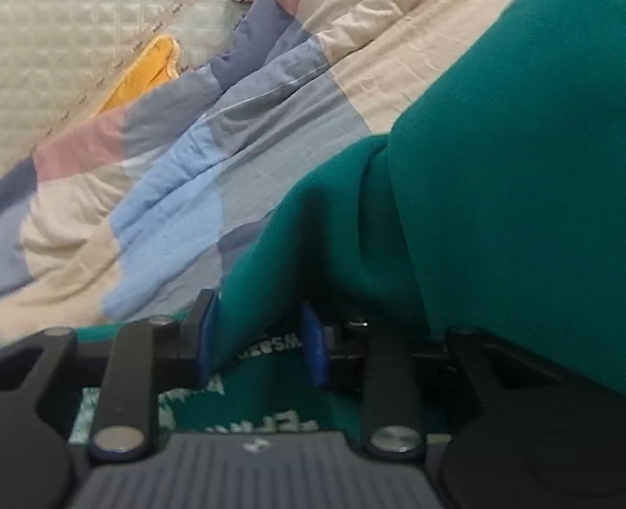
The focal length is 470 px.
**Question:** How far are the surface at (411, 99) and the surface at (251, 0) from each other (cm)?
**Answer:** 55.9

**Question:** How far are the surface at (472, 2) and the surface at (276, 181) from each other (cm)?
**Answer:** 28.2

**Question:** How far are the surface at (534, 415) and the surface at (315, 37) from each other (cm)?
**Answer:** 53.9

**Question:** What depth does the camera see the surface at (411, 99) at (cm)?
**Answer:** 40.4

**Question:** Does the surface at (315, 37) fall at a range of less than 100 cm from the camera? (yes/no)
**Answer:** yes

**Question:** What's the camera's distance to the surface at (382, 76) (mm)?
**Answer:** 450

